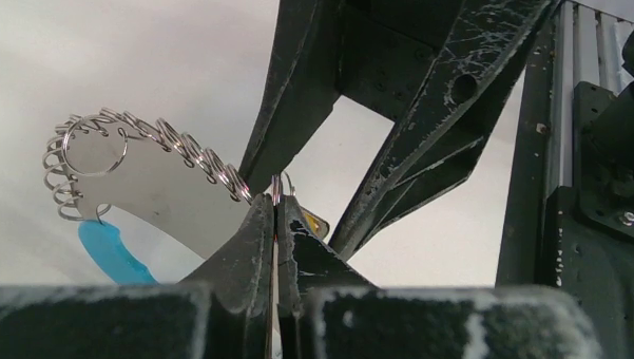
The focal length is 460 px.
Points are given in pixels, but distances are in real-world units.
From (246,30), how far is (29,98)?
0.693ft

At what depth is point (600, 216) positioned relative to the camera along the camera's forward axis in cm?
36.8

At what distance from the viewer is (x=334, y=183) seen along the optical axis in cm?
34.7

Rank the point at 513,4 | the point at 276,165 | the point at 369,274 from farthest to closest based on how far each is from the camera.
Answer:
the point at 369,274 > the point at 276,165 > the point at 513,4

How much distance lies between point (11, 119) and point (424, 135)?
31.3 centimetres

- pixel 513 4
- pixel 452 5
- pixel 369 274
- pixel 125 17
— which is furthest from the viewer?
pixel 125 17

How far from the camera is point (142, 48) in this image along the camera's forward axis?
1.312 ft

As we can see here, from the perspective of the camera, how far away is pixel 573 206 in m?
0.38

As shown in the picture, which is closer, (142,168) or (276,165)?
(142,168)

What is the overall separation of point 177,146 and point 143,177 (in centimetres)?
2.1

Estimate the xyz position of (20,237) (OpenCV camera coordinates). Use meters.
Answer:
(-0.182, 0.035, 0.267)

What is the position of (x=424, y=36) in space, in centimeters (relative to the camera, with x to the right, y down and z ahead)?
(3.8, -5.1, 16.2)

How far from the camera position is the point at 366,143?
382 mm

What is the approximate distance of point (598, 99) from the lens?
1.539ft

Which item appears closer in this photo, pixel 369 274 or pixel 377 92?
pixel 377 92

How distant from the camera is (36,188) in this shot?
0.29m

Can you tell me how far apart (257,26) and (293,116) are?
1.006ft

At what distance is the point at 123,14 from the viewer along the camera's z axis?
42.6 centimetres

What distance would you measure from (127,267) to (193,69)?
0.23 m

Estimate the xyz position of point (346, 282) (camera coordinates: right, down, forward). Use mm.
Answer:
(5, 18, 82)

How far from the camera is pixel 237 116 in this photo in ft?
1.21

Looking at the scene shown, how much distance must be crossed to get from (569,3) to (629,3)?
7.1cm

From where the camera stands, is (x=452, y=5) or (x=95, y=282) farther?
(x=95, y=282)
